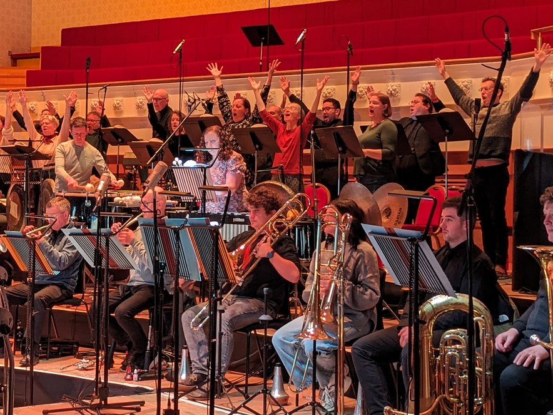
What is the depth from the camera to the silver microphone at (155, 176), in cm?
448.0
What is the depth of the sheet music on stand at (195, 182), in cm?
660.9
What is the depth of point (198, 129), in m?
7.277
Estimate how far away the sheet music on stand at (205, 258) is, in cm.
466.8
